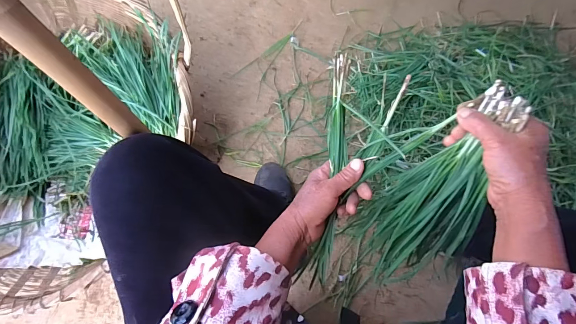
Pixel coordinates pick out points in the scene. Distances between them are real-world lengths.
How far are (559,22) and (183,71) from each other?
991 mm

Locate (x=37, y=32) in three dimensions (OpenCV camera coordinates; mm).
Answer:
(-202, -105, 260)

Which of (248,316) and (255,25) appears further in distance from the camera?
(255,25)

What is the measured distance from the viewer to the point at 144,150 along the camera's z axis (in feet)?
1.171

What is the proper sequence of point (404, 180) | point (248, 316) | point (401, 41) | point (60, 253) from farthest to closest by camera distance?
point (401, 41), point (60, 253), point (404, 180), point (248, 316)

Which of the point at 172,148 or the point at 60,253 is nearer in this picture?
the point at 172,148

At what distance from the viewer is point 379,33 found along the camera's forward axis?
872mm

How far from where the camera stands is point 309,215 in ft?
1.280

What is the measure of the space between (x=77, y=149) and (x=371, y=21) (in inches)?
31.52

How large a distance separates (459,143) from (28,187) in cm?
86.6

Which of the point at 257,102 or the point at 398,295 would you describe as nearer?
the point at 398,295

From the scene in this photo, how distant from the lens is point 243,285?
0.326 meters

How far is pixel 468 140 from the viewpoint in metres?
0.364

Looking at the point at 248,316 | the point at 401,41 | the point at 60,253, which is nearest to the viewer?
the point at 248,316

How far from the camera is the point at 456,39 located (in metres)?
0.795

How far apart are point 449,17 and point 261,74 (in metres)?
0.540

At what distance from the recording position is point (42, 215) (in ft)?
2.413

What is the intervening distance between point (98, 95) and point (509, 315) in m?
0.444

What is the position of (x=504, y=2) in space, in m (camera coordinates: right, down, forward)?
(0.600, -0.441, 0.891)

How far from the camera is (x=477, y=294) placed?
0.313 m

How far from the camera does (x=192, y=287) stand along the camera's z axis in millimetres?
325

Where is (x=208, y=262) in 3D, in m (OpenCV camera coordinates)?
(-0.083, 0.105, 0.335)

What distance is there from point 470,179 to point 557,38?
0.795 meters
